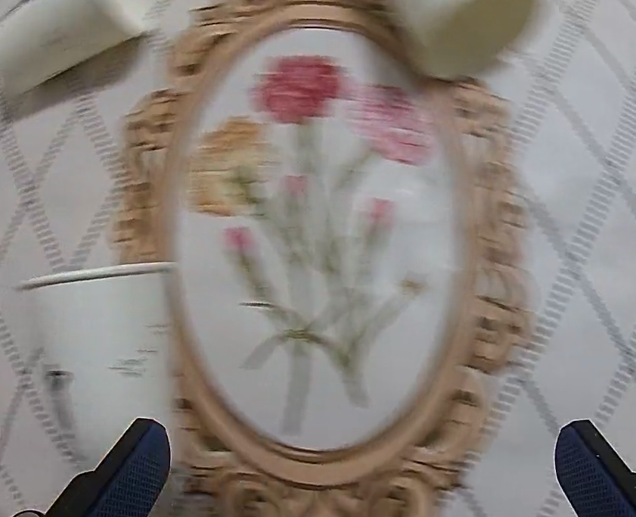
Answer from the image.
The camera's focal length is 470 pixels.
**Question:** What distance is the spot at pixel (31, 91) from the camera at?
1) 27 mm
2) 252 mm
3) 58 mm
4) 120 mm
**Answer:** 2

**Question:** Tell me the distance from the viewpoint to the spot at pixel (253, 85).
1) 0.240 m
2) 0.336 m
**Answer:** 1

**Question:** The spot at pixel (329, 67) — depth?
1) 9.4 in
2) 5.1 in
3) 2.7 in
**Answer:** 1

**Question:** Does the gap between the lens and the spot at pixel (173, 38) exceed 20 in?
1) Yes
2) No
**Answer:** 2

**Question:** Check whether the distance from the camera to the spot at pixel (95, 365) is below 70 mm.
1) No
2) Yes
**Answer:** 1

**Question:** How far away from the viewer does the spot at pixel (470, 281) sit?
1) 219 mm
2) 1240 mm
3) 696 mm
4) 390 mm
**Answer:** 1

